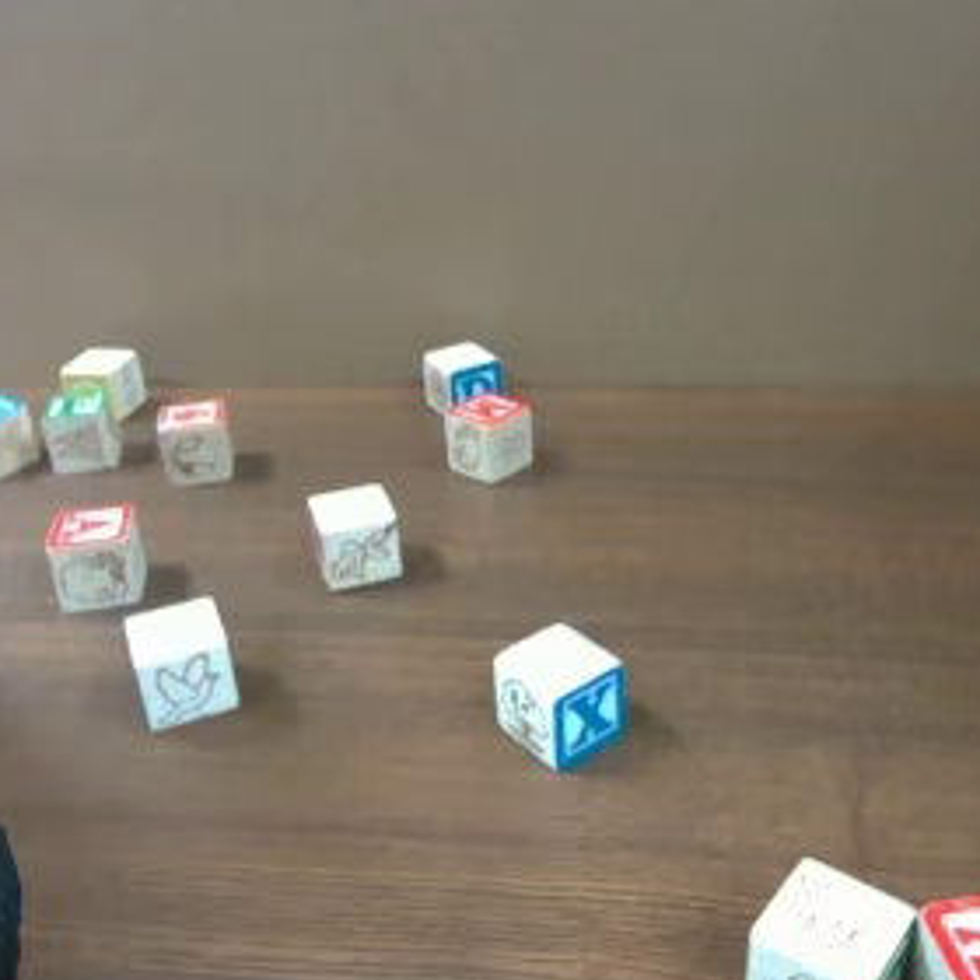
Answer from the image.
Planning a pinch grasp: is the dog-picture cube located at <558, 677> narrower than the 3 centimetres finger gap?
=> no
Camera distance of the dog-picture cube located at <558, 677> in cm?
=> approx. 34.6 centimetres
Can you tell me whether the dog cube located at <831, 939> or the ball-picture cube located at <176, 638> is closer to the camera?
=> the dog cube
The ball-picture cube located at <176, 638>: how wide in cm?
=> approx. 2.9 centimetres
